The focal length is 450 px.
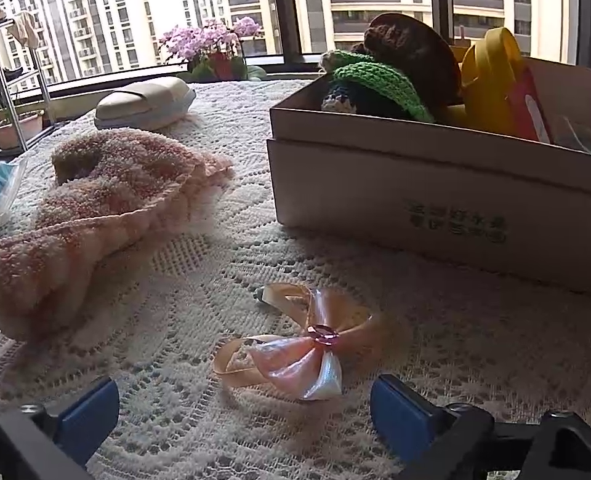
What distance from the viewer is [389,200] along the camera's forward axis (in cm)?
22.1

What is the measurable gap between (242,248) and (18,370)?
131 mm

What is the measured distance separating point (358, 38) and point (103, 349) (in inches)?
78.69

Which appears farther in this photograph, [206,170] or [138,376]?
[206,170]

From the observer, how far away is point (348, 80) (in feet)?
0.833

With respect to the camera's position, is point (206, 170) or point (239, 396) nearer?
point (239, 396)

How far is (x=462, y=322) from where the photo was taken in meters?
0.189

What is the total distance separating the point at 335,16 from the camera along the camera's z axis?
186.7cm

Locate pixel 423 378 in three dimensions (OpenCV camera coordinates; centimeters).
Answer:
(5.0, 5.2, 16.7)

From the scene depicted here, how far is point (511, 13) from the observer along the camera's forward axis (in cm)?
164.9

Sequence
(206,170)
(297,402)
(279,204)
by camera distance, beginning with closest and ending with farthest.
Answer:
(297,402) < (279,204) < (206,170)

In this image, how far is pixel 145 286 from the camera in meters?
0.225

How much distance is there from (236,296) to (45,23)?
269.8 centimetres

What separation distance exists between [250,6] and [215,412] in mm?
2120

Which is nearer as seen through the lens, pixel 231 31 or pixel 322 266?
pixel 322 266

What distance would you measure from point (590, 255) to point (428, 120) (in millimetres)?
120

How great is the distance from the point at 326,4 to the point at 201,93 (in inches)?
63.29

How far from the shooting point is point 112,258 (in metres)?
0.249

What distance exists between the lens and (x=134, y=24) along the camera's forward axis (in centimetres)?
210.2

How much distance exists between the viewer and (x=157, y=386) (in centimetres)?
17.2

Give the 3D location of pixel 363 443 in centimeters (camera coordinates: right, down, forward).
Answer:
(2.5, 6.9, 14.6)

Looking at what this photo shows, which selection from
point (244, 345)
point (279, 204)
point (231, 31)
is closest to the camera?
point (244, 345)

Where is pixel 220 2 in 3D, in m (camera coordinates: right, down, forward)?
(-0.327, -1.132, 1.955)
